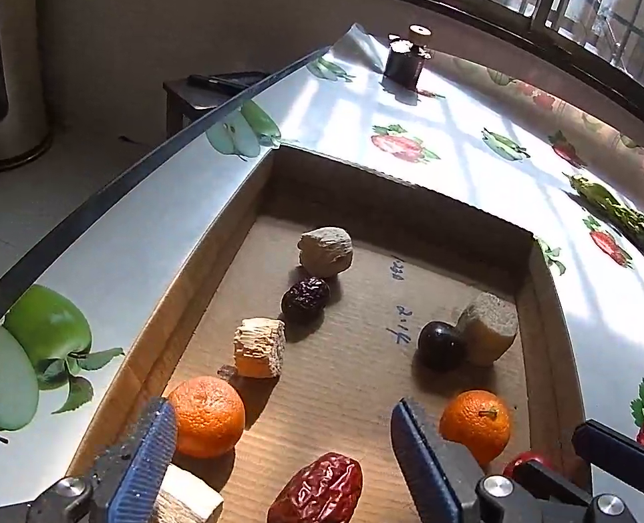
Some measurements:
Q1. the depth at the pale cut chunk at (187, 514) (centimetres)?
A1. ~11.1 cm.

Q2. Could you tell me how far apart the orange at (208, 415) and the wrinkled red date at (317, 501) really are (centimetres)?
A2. ~5.1 cm.

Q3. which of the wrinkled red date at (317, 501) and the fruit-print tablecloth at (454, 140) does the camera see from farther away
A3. The fruit-print tablecloth.

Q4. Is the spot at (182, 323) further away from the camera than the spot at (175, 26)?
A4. No.

